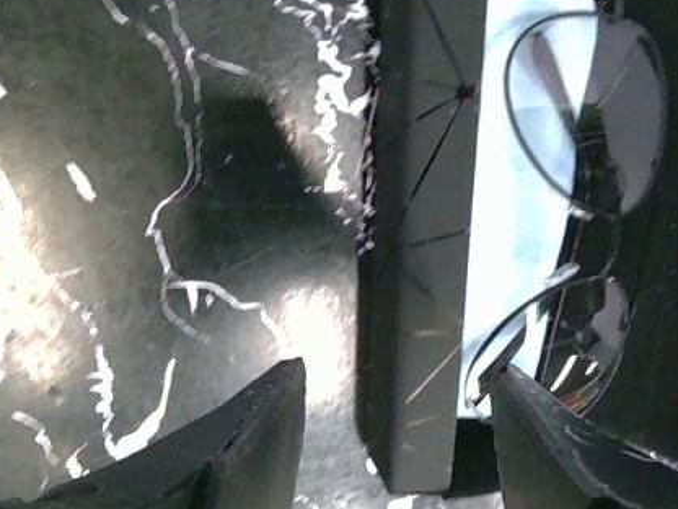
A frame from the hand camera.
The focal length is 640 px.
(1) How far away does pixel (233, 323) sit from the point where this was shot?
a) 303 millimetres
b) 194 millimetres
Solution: b)
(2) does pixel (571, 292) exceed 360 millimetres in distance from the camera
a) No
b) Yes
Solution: a)
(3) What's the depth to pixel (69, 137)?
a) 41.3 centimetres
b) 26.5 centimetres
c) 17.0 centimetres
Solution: c)
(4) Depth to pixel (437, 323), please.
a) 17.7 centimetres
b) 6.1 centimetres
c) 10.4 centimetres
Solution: a)
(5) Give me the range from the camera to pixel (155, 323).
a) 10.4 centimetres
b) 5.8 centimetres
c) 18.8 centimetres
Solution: c)
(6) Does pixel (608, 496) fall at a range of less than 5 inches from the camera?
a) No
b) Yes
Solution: b)
